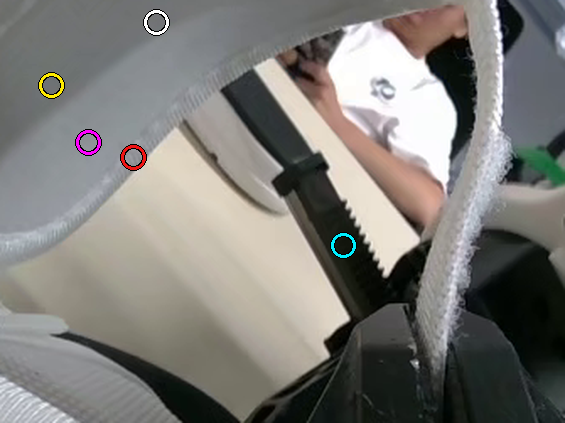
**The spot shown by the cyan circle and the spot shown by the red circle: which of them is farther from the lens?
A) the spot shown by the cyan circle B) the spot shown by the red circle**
A) the spot shown by the cyan circle

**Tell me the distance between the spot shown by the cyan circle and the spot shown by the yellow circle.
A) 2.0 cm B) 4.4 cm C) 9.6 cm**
C) 9.6 cm

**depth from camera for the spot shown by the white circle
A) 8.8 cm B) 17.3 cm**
A) 8.8 cm

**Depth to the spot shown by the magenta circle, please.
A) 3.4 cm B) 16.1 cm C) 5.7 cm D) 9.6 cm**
D) 9.6 cm

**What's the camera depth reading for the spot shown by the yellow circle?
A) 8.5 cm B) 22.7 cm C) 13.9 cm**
A) 8.5 cm

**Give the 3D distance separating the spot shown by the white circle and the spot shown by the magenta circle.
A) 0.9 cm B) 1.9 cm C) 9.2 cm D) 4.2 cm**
B) 1.9 cm

